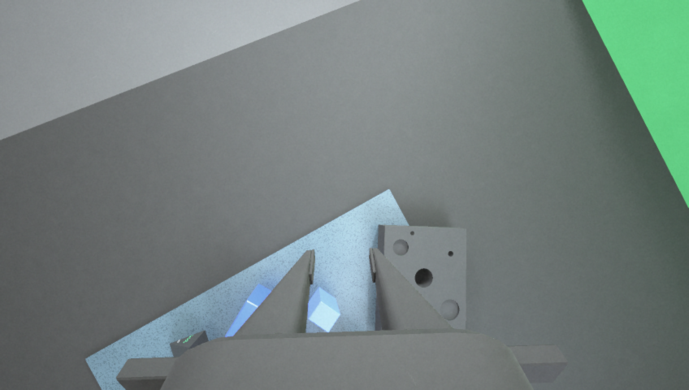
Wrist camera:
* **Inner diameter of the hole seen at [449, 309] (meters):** 0.024 m
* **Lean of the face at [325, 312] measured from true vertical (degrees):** 89 degrees
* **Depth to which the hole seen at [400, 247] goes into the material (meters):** 0.004 m
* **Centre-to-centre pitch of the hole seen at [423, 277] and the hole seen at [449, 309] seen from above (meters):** 0.049 m
